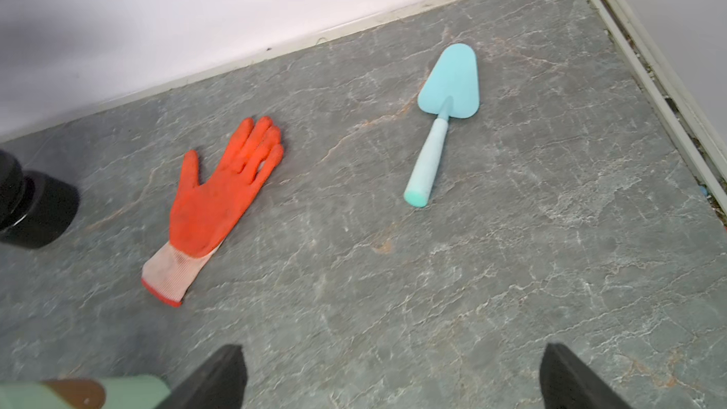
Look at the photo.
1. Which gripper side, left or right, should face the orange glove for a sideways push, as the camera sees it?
left
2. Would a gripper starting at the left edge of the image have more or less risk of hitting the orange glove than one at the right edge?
more
